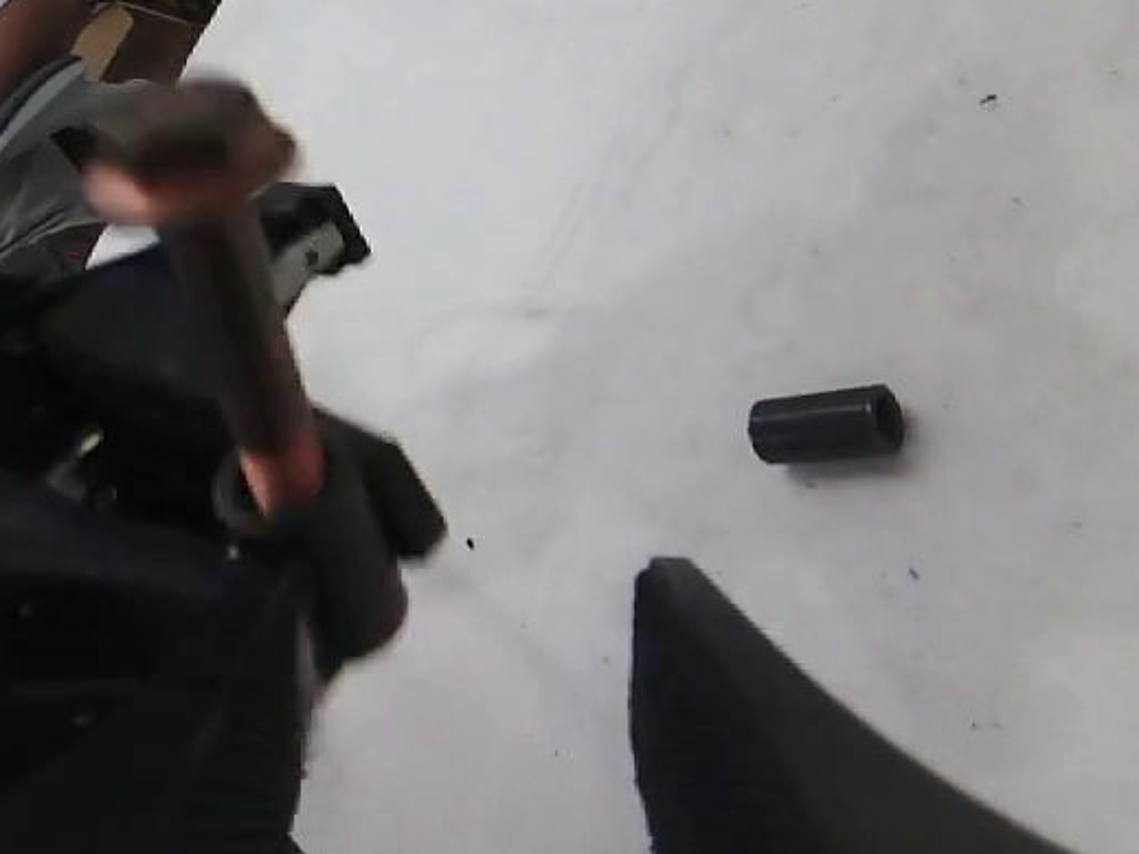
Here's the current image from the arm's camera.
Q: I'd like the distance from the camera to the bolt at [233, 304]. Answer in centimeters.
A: 12.0 cm
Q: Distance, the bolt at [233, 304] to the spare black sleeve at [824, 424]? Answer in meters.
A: 0.186 m
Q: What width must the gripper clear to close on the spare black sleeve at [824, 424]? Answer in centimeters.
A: 1.8 cm
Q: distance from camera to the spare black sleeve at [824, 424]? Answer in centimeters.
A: 26.6 cm
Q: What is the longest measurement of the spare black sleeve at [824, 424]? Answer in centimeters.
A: 3.8 cm
